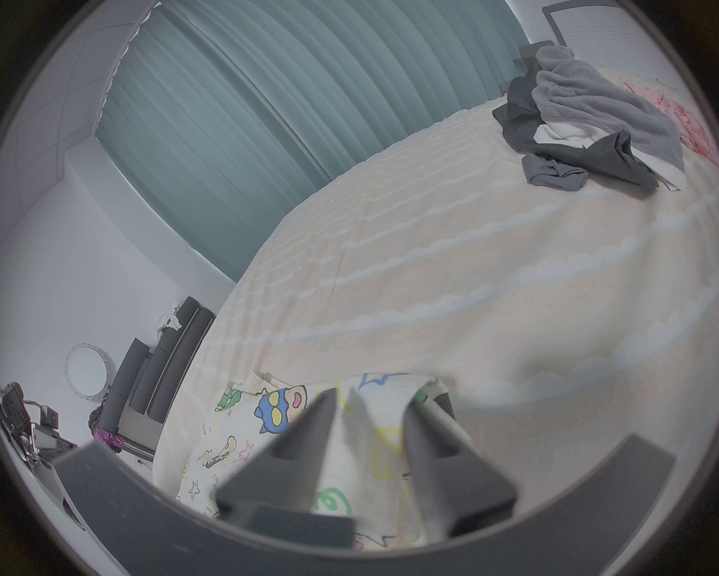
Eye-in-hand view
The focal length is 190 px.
**Question:** At what distance from the camera does pixel (494, 162) appear? Reply in plain English.
**Answer:** 233 mm or so.

**Question:** How much further away from here is pixel (204, 175) than pixel (250, 363)? Reply in plain English.
**Answer:** by 878 mm

**Question:** What's the distance from my viewpoint to pixel (335, 342)? Reply in plain English.
**Answer:** 194 mm.

**Question:** Give an estimate of the distance between pixel (250, 363) and pixel (335, 342). Reply in plain English.
**Answer:** roughly 175 mm

**Question:** From the viewpoint of this shot, is pixel (314, 288) under 140 mm away?
**Answer:** No.

**Question:** At what distance from the camera does pixel (400, 327) appear? Reply in plain English.
**Answer:** 162 mm.

**Question:** distance from camera to pixel (191, 371)? Reply in plain English.
**Answer:** 455 mm.

